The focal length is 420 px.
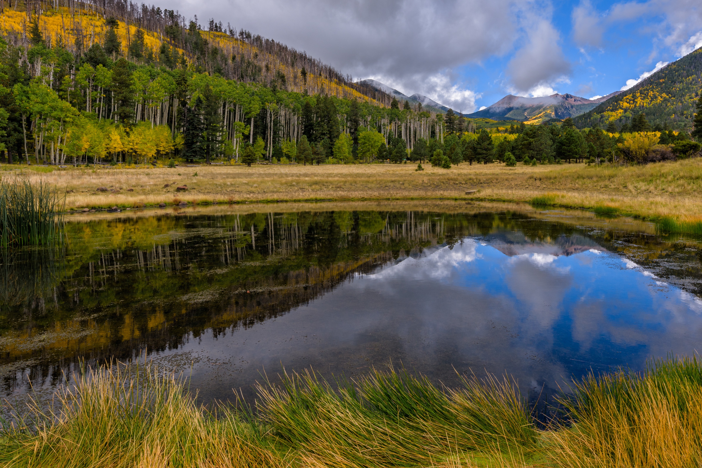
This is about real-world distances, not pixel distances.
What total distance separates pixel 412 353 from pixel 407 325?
1283 mm

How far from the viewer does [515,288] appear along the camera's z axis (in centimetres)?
1049

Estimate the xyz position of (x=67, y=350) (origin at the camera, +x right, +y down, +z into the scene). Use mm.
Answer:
(-4574, 1842, 7749)

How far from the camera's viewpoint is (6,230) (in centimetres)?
1600

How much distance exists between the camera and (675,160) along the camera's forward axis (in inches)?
1441

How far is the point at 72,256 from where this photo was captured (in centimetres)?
1504

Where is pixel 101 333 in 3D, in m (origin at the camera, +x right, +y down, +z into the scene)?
(-4.44, 1.74, 8.47)

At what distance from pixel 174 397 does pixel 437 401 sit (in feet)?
8.64

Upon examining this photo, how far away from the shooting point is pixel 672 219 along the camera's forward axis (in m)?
17.8

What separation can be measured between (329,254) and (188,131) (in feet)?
229

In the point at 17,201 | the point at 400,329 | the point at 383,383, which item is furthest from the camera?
the point at 17,201

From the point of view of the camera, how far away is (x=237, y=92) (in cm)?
8057

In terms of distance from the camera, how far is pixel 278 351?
7.38 metres

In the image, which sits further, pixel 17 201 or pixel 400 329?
pixel 17 201

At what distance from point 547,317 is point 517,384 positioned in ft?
10.5

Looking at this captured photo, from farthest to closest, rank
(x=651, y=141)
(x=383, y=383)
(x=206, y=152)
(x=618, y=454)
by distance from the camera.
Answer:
(x=206, y=152), (x=651, y=141), (x=383, y=383), (x=618, y=454)

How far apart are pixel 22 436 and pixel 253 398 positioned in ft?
7.33

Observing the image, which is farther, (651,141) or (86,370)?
(651,141)

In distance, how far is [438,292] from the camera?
10380 mm

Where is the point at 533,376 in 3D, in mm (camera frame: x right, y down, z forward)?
(2689, 2040, 6001)

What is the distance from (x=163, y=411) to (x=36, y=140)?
67626mm

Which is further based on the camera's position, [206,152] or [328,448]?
[206,152]

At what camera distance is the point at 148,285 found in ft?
37.8
